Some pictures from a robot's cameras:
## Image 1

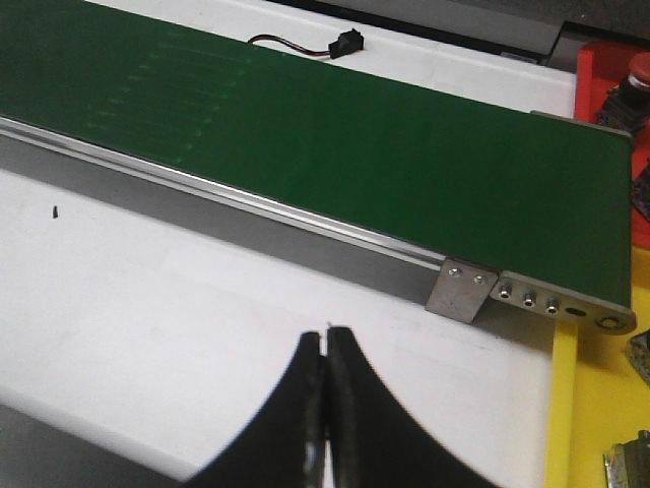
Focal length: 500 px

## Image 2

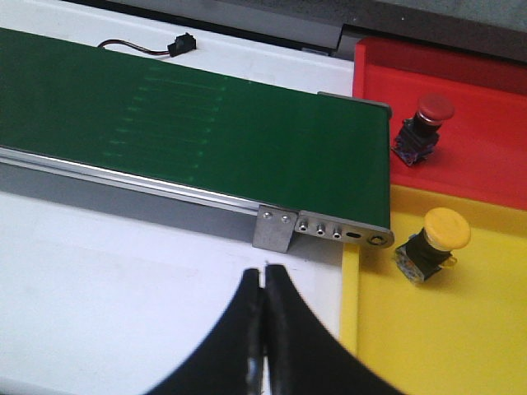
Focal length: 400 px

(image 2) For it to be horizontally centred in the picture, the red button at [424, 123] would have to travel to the left.
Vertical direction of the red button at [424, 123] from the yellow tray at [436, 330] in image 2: up
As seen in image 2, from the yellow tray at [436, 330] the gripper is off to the left.
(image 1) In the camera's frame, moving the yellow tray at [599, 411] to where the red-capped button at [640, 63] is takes 0.083 metres to the right, 0.255 metres up and 0.090 metres forward.
